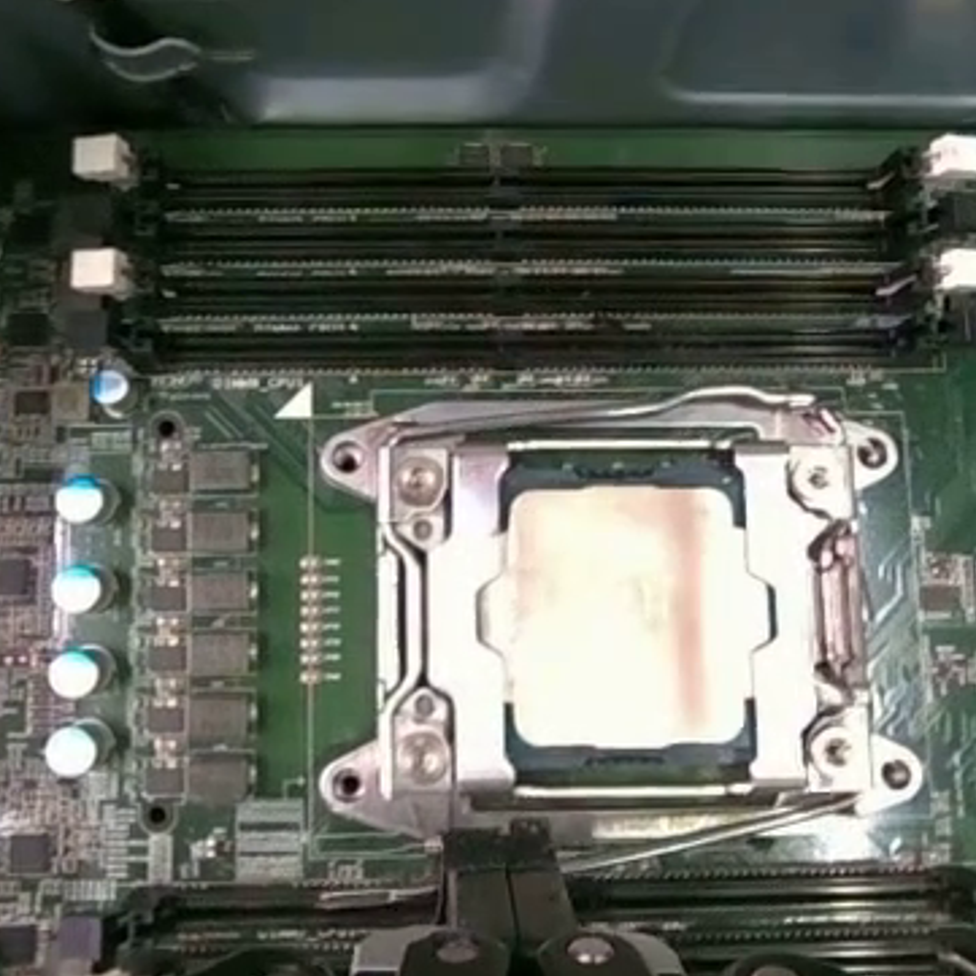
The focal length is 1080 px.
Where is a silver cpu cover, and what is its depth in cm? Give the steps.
Position in the image: (617, 579)
Endpoints: (379, 629), (859, 603)
Span in pixels = √((859 - 379)² + (629 - 603)²) = 481 px
True span ≈ 8.2 cm
Depth = focal length · true span / span in pixels = 1080 · 8.2 / 481 = 18.4 cm
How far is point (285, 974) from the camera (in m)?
0.11
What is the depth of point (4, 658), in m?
0.18
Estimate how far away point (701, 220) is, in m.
0.20
